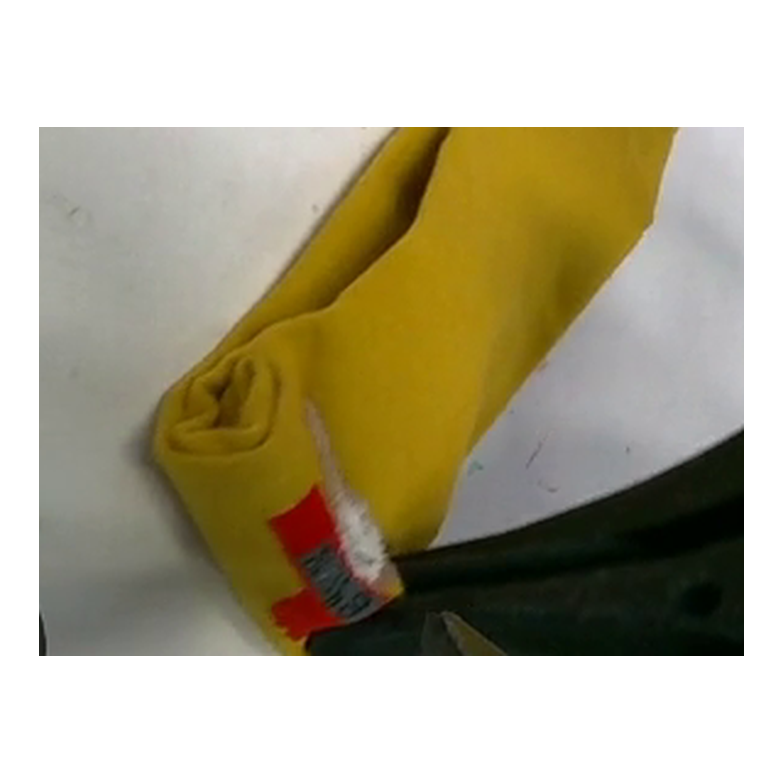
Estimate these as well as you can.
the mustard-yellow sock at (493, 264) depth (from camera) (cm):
23.6
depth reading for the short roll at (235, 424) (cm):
17.7
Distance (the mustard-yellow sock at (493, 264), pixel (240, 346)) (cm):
7.2
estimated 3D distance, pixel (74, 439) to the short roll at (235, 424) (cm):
3.0
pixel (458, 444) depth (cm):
22.9
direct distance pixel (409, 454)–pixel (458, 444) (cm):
2.0
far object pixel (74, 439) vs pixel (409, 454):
pixel (409, 454)
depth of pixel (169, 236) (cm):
18.0
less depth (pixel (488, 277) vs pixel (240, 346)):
pixel (240, 346)
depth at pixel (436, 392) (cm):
21.8
